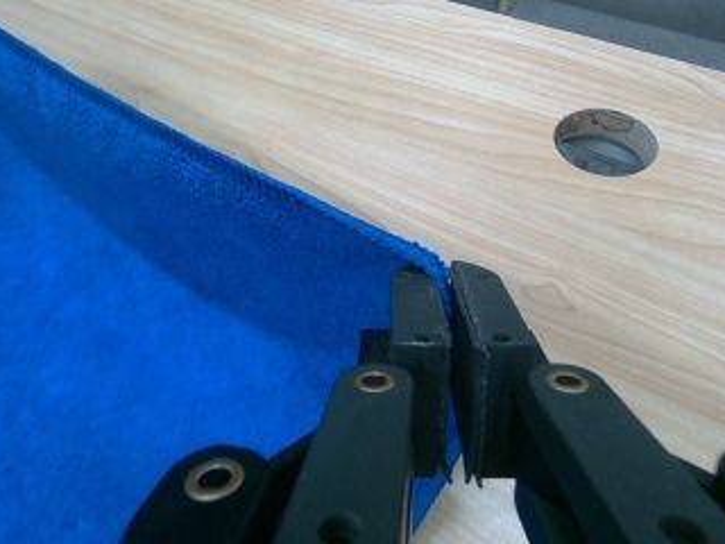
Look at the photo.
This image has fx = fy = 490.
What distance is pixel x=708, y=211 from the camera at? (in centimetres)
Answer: 20.5 centimetres
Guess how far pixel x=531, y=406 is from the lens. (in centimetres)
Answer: 6.4 centimetres
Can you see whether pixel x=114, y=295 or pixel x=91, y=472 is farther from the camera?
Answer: Pixel x=114, y=295
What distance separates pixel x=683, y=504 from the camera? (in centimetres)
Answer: 4.5 centimetres
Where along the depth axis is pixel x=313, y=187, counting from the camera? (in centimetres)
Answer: 24.0 centimetres
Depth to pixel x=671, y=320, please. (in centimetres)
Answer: 17.9 centimetres
